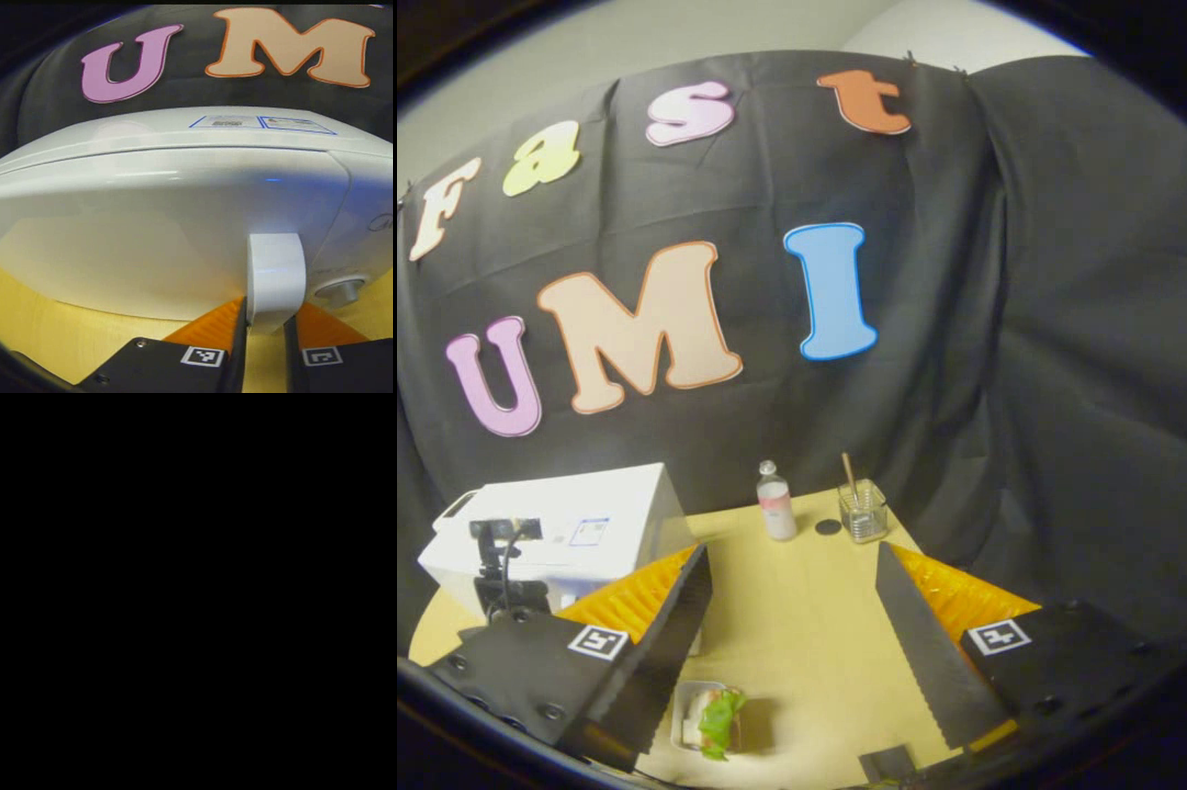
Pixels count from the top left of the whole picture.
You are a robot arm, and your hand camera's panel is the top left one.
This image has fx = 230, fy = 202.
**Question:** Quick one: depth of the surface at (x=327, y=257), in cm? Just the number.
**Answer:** 10.9

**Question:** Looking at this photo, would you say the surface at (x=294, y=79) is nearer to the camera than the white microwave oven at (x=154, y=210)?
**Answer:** Nope

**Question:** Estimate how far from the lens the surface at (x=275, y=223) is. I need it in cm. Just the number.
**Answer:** 9.5

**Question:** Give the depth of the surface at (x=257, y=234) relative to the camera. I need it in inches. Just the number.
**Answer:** 3.9

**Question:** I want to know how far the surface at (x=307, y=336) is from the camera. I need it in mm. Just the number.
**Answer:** 75

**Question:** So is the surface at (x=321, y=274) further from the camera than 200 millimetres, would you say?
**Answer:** Nope

